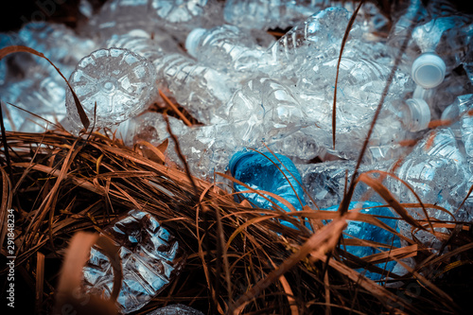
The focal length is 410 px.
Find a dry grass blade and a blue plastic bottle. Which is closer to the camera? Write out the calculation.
Dry grass blade: at (310, 245), depth: about 24.1 cm
Blue plastic bottle: at (371, 234), depth: about 31.1 cm
Compare the depths: 24.1 < 31.1
Closer: dry grass blade
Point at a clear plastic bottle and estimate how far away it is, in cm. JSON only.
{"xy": [348, 92], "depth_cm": 36.3}
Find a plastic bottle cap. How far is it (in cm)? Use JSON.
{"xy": [429, 70], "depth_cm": 37.1}
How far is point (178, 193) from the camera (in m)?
0.313
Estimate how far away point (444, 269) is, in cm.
29.1
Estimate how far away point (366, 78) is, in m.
0.365
